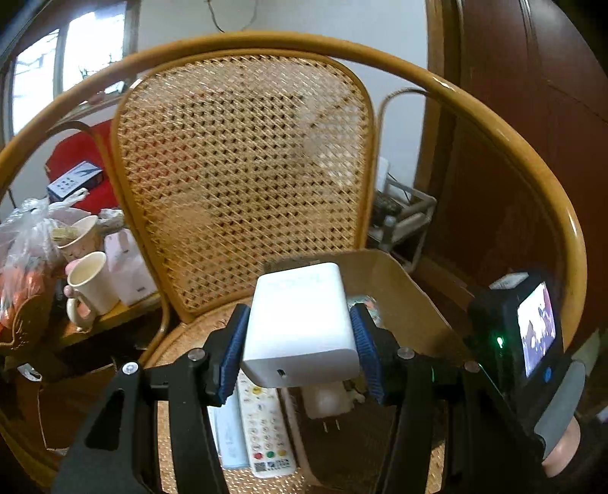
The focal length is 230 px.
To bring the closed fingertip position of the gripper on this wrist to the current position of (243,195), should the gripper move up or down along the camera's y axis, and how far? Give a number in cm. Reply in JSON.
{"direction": "up", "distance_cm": 10.7}

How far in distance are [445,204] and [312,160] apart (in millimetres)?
907

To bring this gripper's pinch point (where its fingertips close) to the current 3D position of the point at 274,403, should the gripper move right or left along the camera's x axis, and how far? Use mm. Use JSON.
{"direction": "left", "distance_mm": 28}

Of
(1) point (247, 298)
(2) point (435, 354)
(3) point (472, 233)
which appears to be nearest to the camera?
(2) point (435, 354)

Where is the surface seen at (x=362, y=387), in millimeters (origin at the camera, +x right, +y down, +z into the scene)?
(74, 166, 239)

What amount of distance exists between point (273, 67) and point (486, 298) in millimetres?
357

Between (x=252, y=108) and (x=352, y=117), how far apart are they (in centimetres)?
14.6

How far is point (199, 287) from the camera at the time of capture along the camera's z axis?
33.1 cm

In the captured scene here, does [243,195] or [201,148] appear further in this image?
[243,195]

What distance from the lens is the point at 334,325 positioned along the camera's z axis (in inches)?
3.73

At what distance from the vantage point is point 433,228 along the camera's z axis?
40.65 inches

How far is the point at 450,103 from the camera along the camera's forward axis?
0.25 metres

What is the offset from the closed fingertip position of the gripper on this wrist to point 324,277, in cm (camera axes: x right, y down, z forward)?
(1.2, -2.0, -1.3)

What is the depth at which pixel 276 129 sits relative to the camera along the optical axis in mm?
289

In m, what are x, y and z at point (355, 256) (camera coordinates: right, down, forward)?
(0.071, 0.011, 0.301)

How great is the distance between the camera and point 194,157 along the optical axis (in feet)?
0.88

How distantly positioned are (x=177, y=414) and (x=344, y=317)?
7.6 cm

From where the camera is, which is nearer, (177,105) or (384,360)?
(384,360)

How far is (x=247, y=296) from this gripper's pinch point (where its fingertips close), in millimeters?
275

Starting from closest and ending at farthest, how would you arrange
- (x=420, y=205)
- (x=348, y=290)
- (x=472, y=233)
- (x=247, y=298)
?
(x=348, y=290)
(x=247, y=298)
(x=420, y=205)
(x=472, y=233)

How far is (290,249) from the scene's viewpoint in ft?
1.20

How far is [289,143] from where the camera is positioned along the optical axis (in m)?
0.30

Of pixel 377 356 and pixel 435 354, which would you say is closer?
pixel 377 356

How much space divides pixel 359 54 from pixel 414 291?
1.123 ft

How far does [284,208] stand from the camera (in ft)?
1.10

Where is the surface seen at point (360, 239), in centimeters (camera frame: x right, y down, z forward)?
(9.7, -1.5, 37.1)

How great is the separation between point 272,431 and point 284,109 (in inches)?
15.30
